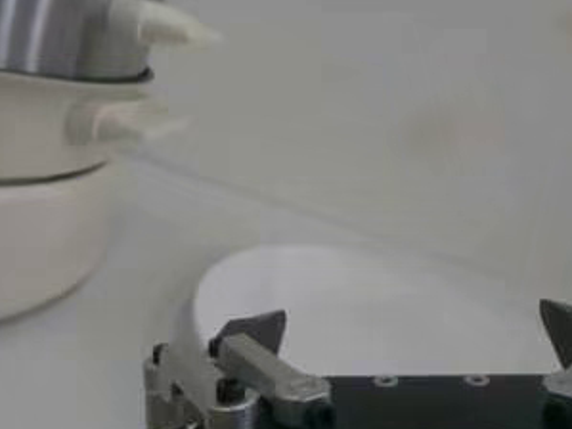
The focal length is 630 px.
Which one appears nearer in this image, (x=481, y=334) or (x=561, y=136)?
(x=481, y=334)

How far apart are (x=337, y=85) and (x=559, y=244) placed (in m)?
0.337

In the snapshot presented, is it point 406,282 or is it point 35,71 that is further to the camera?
point 406,282

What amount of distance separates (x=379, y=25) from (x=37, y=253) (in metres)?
0.480

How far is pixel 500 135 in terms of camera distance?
0.727 metres

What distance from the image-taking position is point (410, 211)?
75.8 centimetres

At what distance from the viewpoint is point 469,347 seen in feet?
1.709

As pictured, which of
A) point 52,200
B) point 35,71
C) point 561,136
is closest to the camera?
point 35,71

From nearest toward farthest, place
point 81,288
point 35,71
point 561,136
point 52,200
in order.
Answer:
point 35,71 → point 52,200 → point 81,288 → point 561,136

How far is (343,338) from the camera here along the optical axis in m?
0.481

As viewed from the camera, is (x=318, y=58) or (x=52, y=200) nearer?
(x=52, y=200)

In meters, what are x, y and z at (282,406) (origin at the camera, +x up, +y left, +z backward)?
(-0.045, 0.000, -0.153)

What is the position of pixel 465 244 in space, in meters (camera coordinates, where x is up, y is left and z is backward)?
(-0.037, -0.222, -0.758)

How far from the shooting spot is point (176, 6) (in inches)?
29.38

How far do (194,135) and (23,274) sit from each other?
40.8 centimetres

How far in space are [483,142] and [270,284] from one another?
1.186 feet

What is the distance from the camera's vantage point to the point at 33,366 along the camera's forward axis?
37.2cm

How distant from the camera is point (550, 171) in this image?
0.729m

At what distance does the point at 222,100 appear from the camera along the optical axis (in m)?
0.757

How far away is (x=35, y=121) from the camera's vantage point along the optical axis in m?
0.346

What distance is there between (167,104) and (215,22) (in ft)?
0.365

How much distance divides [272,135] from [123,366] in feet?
1.371

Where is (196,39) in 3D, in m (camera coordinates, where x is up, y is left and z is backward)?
(0.102, 0.051, -0.372)
